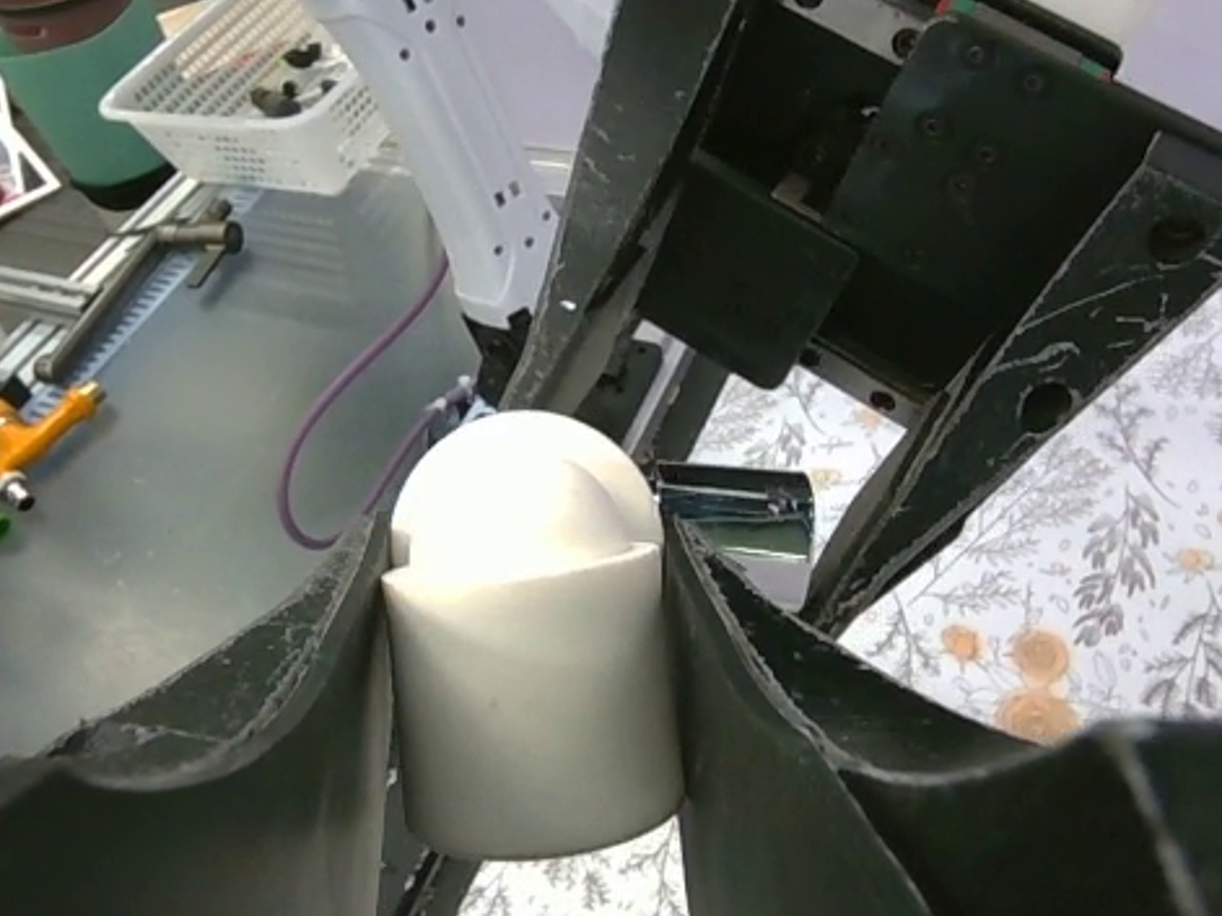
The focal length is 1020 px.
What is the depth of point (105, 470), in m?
0.764
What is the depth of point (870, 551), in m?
0.183
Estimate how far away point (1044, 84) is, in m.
0.161
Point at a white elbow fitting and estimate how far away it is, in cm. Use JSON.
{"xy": [535, 717], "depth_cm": 10.6}
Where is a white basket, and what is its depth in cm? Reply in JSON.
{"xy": [182, 94], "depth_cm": 101.1}
